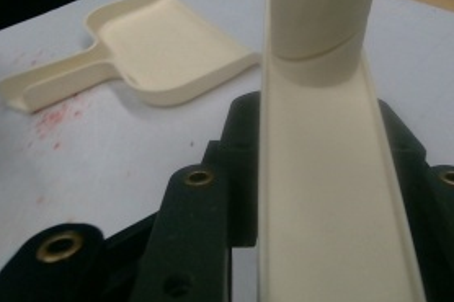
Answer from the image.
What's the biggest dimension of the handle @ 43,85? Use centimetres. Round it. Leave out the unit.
9
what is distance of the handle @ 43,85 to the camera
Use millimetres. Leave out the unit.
270
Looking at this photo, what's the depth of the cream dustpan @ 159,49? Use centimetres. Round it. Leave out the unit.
33
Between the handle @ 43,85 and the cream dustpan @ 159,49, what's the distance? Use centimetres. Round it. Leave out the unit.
10
